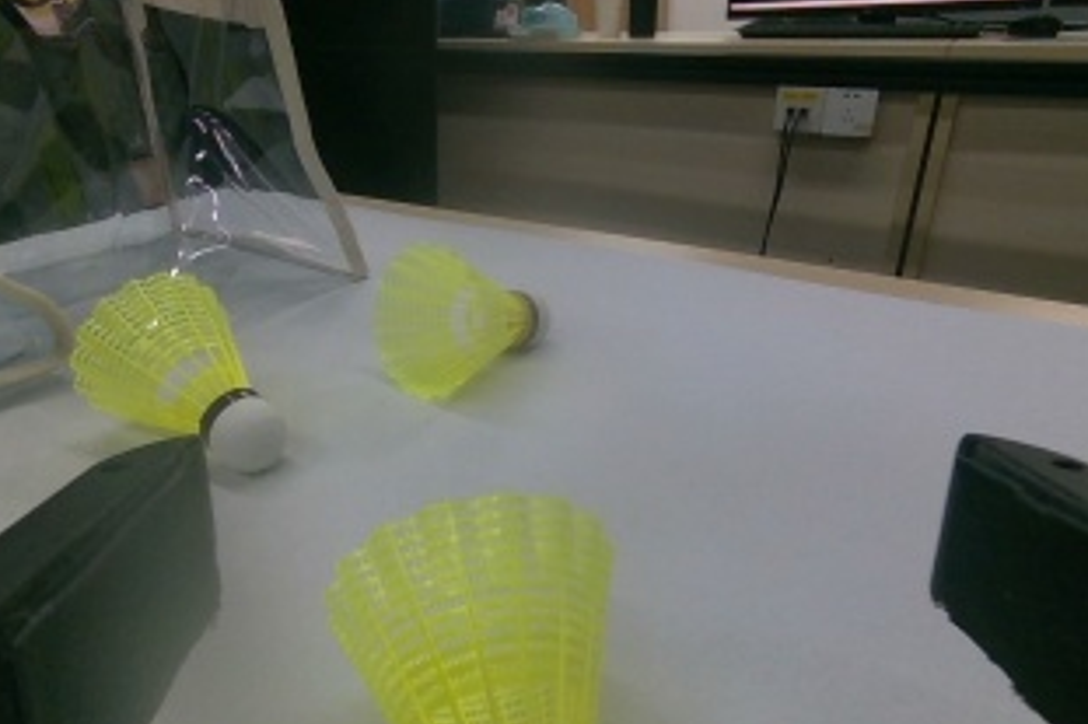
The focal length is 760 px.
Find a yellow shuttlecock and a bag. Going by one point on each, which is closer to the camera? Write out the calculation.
Yellow shuttlecock: pixel (467, 596), depth ≈ 14.5 cm
Bag: pixel (36, 148), depth ≈ 33.5 cm
Compare the depths: 14.5 < 33.5
Closer to the camera: yellow shuttlecock
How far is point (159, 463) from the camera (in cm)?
8.0
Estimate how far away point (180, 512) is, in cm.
8.0
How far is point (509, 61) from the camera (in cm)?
176.1
